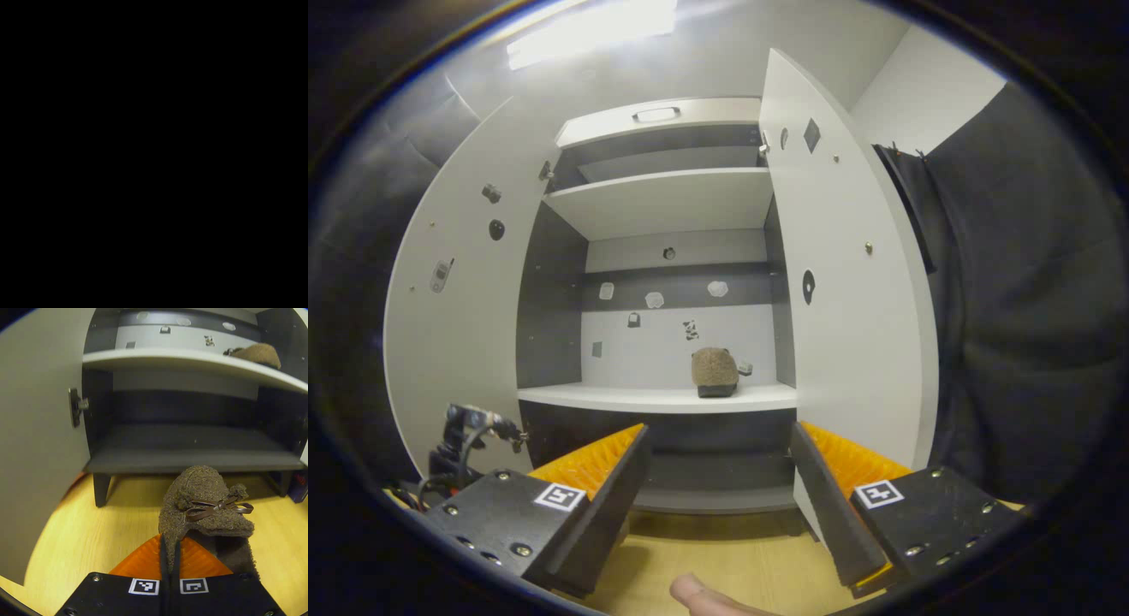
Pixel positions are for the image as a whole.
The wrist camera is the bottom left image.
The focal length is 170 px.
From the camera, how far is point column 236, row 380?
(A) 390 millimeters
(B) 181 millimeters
(A)

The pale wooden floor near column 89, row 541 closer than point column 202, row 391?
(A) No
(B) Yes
(B)

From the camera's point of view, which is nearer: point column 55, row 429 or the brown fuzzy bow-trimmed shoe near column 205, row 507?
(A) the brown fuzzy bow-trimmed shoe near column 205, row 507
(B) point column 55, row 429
(A)

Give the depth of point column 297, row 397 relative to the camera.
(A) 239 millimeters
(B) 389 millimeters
(A)

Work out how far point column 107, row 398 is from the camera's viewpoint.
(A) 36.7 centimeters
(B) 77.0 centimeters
(A)

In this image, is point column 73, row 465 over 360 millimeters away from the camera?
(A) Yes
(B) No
(B)

